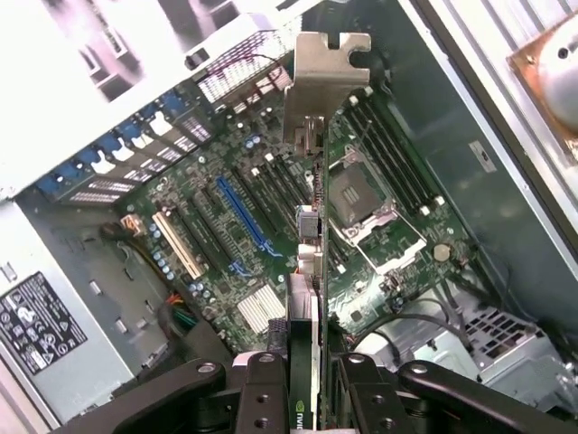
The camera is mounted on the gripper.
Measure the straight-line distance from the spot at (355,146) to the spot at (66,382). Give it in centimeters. 35.4 cm
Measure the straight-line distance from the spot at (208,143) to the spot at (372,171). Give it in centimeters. 19.3 cm
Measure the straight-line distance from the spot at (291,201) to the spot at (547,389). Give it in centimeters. 31.5 cm
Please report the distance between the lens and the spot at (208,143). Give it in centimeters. 41.1 cm
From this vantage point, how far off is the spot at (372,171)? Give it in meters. 0.411 m
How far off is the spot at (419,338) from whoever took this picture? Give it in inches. 16.9 in
